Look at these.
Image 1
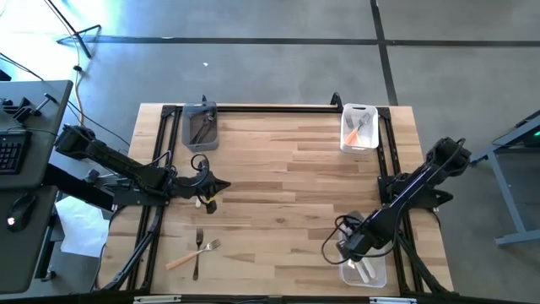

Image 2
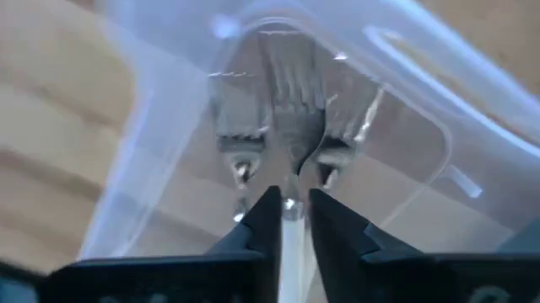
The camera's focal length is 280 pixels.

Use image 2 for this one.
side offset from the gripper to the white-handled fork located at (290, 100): Left 0.3 cm
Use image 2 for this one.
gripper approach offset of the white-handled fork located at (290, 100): 2.8 cm
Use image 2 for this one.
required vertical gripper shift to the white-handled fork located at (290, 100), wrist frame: Up 3.4 cm
